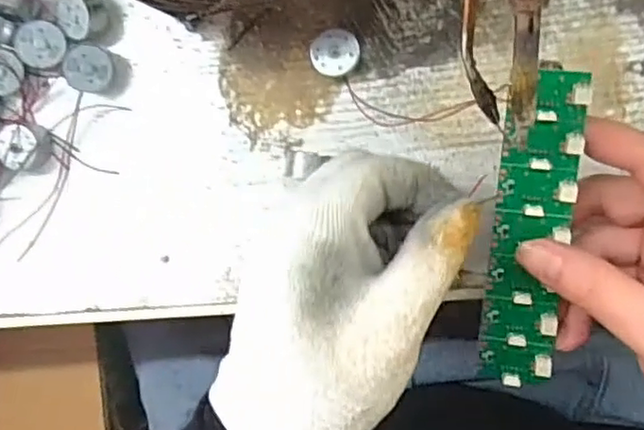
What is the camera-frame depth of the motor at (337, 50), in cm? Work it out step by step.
Edge pixels: (308, 53), (360, 53)
Actual size parallel to the image plane ≈ 2.6 cm
Apparent size = 360 - 308 = 52 px
Focal length ≈ 620 px
Depth = focal length × actual size / apparent size = 620 × 2.6 / 52 = 31.0 cm
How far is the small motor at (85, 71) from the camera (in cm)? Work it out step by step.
Edge pixels: (61, 68), (115, 68)
Actual size parallel to the image plane ≈ 2.8 cm
Apparent size = 115 - 61 = 54 px
Depth = focal length × actual size / apparent size = 620 × 2.8 / 54 = 32.1 cm
